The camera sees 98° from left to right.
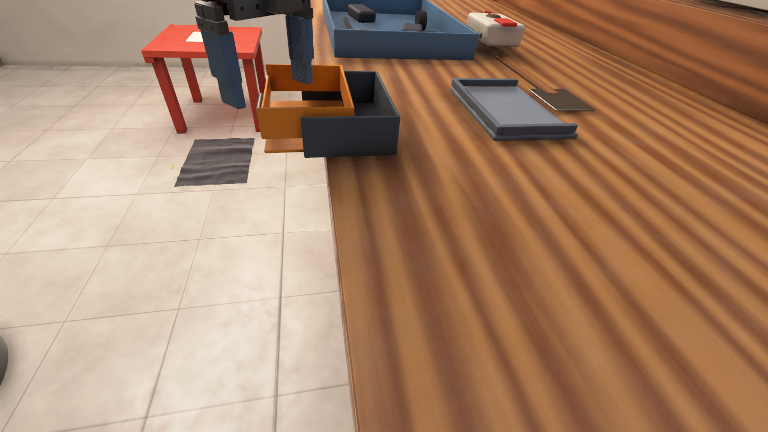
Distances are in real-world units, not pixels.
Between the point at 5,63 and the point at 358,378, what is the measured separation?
3.516 m

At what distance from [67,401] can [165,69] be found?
1.417 m

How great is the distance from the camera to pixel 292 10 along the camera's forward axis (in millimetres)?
329

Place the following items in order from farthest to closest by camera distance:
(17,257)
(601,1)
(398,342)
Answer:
(17,257), (601,1), (398,342)

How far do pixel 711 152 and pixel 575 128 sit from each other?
0.205 meters

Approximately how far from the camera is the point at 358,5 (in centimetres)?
93.2

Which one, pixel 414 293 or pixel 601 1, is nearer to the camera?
pixel 414 293

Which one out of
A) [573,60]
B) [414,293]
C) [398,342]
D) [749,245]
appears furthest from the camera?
[573,60]

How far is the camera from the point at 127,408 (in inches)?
32.20

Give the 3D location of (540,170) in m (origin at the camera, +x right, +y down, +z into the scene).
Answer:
(0.190, -0.055, 0.409)

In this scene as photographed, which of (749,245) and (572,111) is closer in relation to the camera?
(749,245)

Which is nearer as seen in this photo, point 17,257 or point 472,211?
point 472,211

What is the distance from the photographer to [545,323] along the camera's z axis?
0.248 m

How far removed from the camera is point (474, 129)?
48.0cm

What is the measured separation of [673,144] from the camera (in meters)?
0.492

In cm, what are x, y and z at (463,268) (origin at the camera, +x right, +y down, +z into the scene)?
(6.6, 4.4, 28.2)

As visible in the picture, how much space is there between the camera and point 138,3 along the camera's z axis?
7.328 feet

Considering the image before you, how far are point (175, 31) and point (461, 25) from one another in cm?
169.5

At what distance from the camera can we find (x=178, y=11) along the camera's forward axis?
7.551 feet

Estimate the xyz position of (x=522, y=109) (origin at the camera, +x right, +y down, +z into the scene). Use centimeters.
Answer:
(21.7, -16.7, 52.8)

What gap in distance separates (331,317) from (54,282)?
88.4 cm

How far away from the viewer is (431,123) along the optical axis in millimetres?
484

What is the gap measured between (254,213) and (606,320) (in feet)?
4.335
